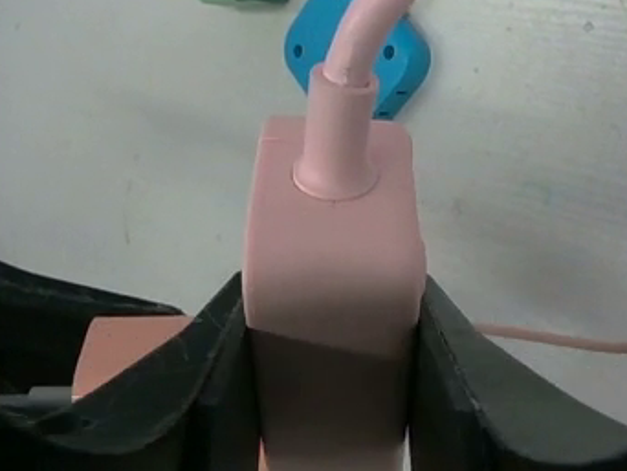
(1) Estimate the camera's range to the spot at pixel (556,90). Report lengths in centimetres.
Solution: approximately 26 cm
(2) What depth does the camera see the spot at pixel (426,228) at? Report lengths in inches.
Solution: approximately 12 in
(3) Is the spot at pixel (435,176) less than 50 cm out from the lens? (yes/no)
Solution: yes
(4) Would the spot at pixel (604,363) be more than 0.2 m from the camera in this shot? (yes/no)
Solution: yes
